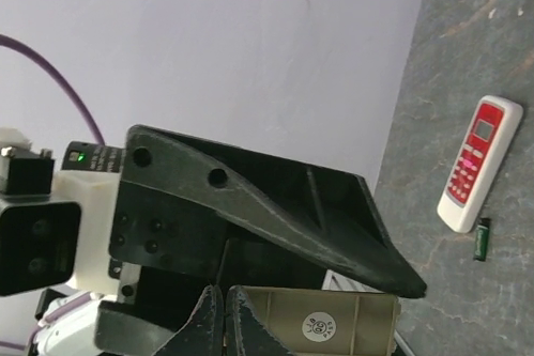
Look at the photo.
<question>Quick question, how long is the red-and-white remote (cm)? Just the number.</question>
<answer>13.3</answer>
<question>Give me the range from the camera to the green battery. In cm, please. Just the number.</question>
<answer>45.0</answer>
